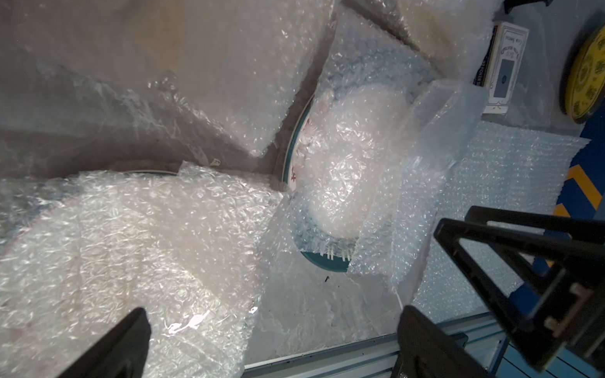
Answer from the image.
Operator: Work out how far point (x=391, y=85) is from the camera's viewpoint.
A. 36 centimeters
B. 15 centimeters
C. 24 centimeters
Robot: C. 24 centimeters
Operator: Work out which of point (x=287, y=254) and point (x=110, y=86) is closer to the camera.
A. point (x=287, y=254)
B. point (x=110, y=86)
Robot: B. point (x=110, y=86)
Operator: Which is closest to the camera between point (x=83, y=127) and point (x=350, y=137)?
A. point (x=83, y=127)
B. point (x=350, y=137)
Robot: A. point (x=83, y=127)
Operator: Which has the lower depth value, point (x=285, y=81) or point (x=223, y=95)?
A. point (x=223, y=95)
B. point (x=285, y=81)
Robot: A. point (x=223, y=95)
